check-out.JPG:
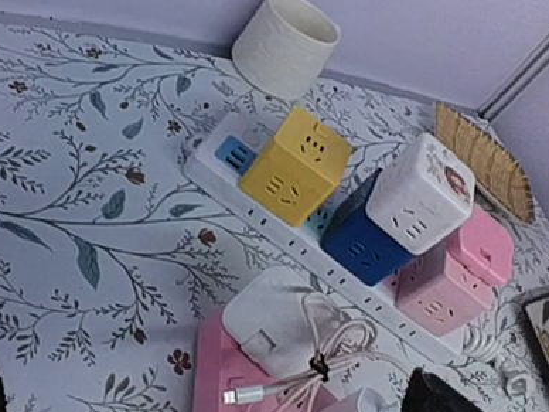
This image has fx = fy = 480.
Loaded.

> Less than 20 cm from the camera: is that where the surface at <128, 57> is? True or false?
false
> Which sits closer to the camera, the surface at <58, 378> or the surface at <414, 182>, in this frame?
surface at <58, 378>
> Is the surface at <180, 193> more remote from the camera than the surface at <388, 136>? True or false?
false
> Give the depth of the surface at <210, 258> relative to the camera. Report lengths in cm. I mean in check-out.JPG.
36.4
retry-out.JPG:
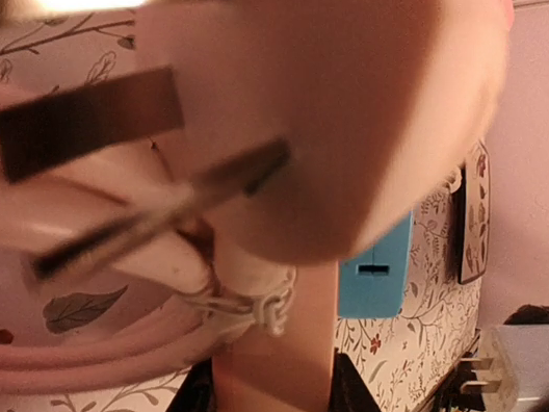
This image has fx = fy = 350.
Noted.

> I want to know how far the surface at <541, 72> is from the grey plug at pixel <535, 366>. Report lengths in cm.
74.7
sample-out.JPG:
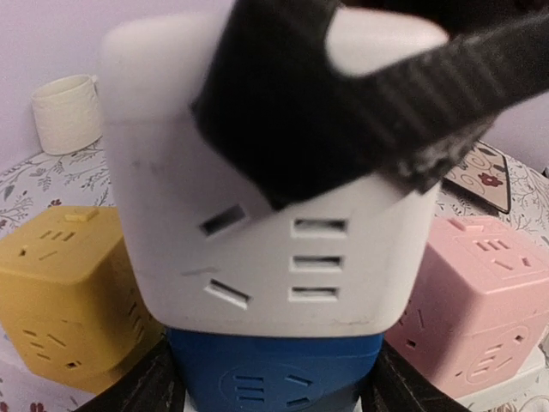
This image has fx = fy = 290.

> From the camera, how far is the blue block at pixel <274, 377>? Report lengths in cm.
6.9
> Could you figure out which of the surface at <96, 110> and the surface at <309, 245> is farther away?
surface at <96, 110>
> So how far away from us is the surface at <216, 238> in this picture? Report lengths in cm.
4.3
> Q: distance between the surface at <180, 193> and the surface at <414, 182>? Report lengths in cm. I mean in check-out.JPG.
18.4
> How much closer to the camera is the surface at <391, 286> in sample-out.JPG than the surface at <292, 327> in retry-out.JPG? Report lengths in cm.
2.7
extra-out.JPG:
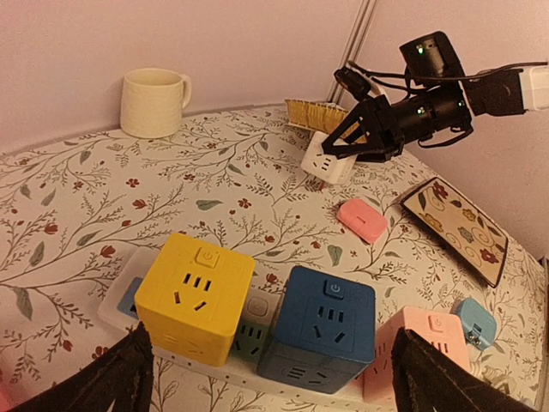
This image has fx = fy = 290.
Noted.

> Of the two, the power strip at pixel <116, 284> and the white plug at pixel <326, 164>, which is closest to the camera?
power strip
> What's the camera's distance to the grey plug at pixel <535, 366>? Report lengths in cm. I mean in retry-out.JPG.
9.6
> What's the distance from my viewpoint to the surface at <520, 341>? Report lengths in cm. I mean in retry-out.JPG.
11.0
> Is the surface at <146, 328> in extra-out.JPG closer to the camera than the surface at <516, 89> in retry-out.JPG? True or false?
true
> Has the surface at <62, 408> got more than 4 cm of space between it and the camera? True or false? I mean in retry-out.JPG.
true
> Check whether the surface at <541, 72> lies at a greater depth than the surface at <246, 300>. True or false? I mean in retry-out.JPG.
true
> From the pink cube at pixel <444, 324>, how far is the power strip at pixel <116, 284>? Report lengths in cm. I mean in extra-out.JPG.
24.9
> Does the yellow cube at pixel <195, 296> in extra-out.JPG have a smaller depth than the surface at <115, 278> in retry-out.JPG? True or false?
false
